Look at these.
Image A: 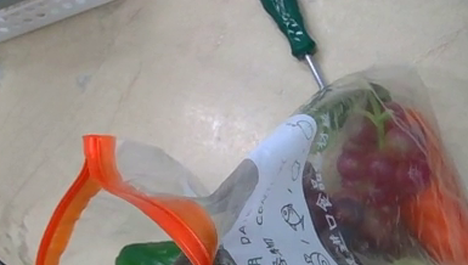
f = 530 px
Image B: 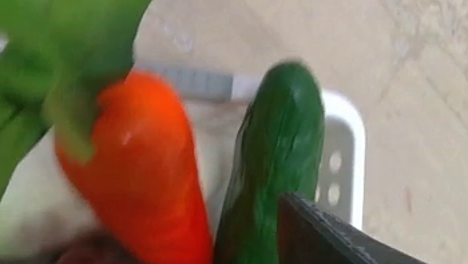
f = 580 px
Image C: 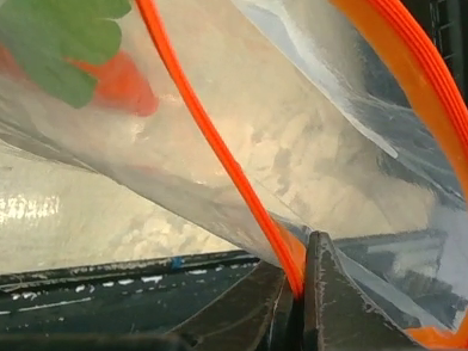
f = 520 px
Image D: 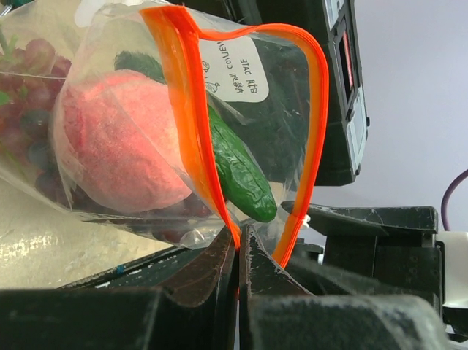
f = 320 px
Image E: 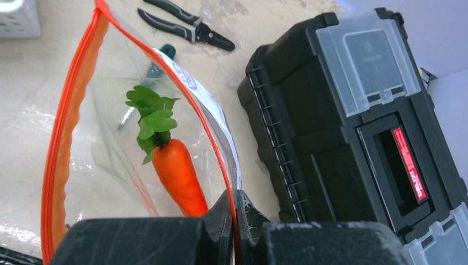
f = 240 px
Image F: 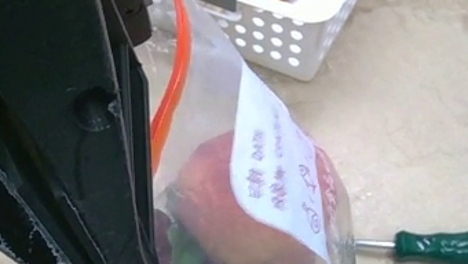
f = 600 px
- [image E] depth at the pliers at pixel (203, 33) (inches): 17
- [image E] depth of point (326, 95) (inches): 10
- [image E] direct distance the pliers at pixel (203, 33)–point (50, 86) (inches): 10
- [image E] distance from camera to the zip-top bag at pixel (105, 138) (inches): 14
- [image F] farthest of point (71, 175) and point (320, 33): point (320, 33)
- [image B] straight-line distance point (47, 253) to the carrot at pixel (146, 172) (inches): 4
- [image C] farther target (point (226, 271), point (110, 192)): point (226, 271)
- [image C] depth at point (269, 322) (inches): 3
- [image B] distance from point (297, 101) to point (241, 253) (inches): 3
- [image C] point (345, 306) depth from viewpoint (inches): 3
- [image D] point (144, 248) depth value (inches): 16
